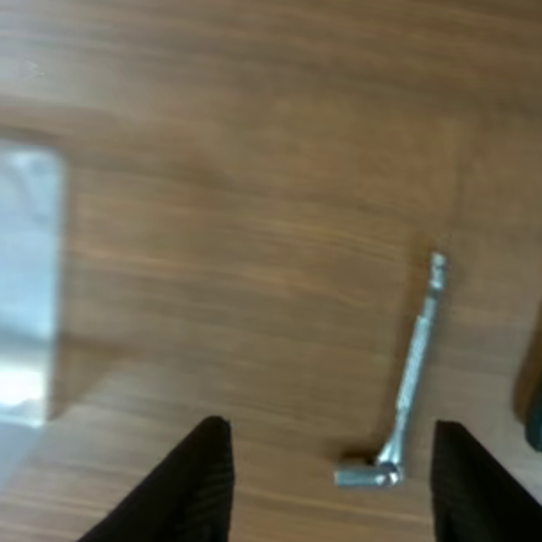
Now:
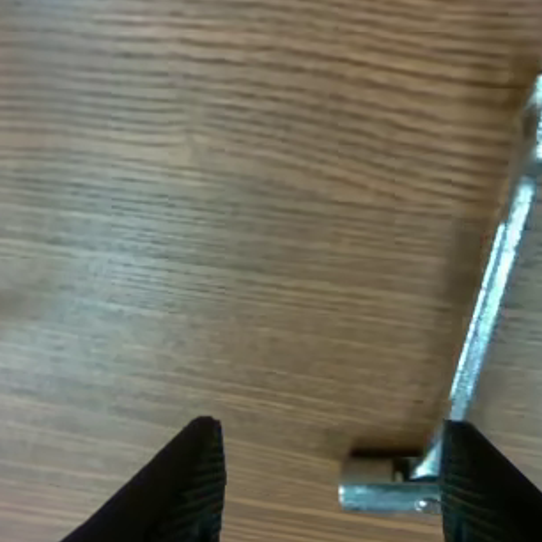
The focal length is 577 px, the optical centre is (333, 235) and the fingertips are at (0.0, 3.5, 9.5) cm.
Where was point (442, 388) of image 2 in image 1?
[393, 411]
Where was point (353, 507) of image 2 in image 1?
[343, 484]
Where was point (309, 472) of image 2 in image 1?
[317, 469]
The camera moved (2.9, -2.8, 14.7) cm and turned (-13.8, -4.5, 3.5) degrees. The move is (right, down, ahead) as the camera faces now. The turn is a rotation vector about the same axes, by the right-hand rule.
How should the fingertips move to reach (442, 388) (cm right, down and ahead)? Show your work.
Match in image 1: (393, 411)
Lens distortion: small
With the camera's turn undone = (393, 411) rotated by (13.8, 4.5, -3.5) degrees = (442, 263)
Disparity in y = 263 - 388 = -125 px
Pixels from centre = 263 - 235 = 28 px
Depth = (focal length · move down - pixels from centre · move ahead) / disparity = (577 · (-2.8) - 28 · 14.7) / (-125) = (-1615.6 - 411.6) / (-125) = -2027.2 / (-125) = 16.2 cm
Right of the camera = (x - centre x) · depth / focal length = (442 - 333) · 16.2 / 577 = 3.1 cm
Down from the camera = (y - centre y) · depth / focal length = (388 - 235) · 16.2 / 577 = 4.3 cm
From the fingertips = (right, down, depth) - fingertips = (3.1, 4.3, 16.2) - (0.0, 3.5, 9.5) = (3.1, 0.8, 6.7) cm
Would closing now pinch that exact spot? no
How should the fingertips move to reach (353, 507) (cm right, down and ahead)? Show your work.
Match in image 1: (343, 484)
Lens distortion: small
With the camera's turn undone = (343, 484) rotated by (13.8, 4.5, -3.5) degrees = (397, 331)
Disparity in y = 331 - 507 = -176 px
Pixels from centre = 331 - 235 = 96 px
Depth = (focal length · move down - pixels from centre · move ahead) / disparity = (577 · (-2.8) - 96 · 14.7) / (-176) = (-1615.6 - 1411.2) / (-176) = -3026.8 / (-176) = 17.2 cm
Right of the camera = (x - centre x) · depth / focal length = (353 - 333) · 17.2 / 577 = 0.6 cm
Down from the camera = (y - centre y) · depth / focal length = (507 - 235) · 17.2 / 577 = 8.1 cm
From the fingertips = (right, down, depth) - fingertips = (0.6, 8.1, 17.2) - (0.0, 3.5, 9.5) = (0.6, 4.6, 7.7) cm
Would closing now pinch that exact spot? no
